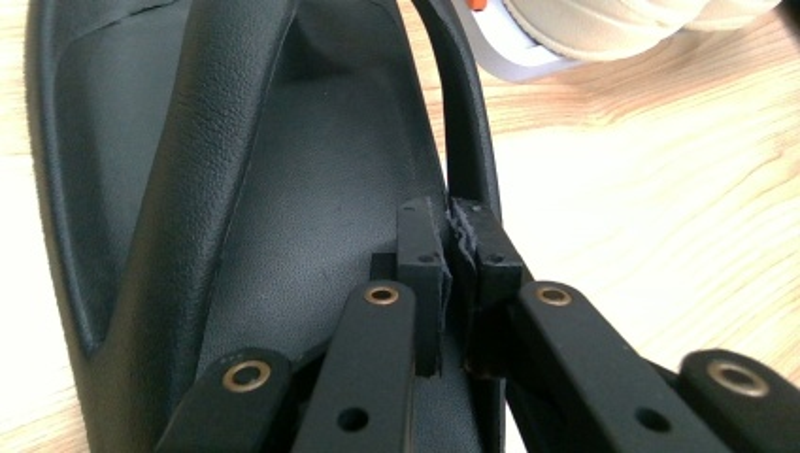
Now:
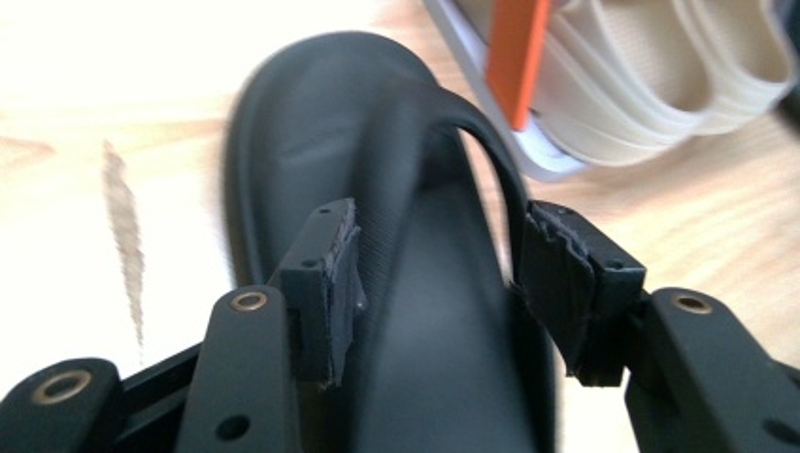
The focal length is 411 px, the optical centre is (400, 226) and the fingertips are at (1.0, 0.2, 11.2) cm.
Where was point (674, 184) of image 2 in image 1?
[667, 93]
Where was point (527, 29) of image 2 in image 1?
out of view
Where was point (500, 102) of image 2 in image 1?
out of view
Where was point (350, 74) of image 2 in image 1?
out of view
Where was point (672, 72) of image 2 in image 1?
out of view
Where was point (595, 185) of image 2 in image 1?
[573, 89]
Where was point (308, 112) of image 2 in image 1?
out of view
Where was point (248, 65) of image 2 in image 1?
out of view
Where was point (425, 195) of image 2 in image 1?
[343, 82]
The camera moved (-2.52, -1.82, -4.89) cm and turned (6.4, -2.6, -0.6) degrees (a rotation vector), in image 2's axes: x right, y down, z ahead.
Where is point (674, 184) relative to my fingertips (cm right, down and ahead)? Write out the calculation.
Same point in image 1: (667, 93)
Lens distortion: small
With the camera's turn undone = (667, 93) rotated by (-6.4, 2.6, 0.6) degrees = (687, 142)
Parallax in y = 142 - 184 = -42 px
Pixels from centre = 142 - 226 = -84 px
Depth = (focal length × move down - pixels from centre × move ahead) / parallax = (411 × (-1.82) - (-84) × (-4.89)) / (-42) = (-748.02 - 410.76) / (-42) = -1158.78 / (-42) = 27.6 cm
Right of the camera ≈ 18.6 cm
Down from the camera ≈ -2.9 cm
Offset = (right, down, depth) - fingertips = (18.6, -2.9, 27.6) - (1.0, 0.2, 11.2) = (17.6, -3.1, 16.4) cm
If I closed now, would that point be between the fingertips? no
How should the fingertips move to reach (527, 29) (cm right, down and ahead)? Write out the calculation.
Same point in image 1: out of view, so can't triangulate
Depth by eye ≈ 20.1 cm
Right of the camera = (x - centre x) × depth / focal length = (527 - 400) × 20.1 / 411 = 6.2 cm
Down from the camera = (y - centre y) × depth / focal length = (29 - 226) × 20.1 / 411 = -9.6 cm
Offset = (right, down, depth) - fingertips = (6.2, -9.6, 20.1) - (1.0, 0.2, 11.2) = (5.2, -9.8, 8.9) cm
If I closed now, would that point be between the fingertips? no
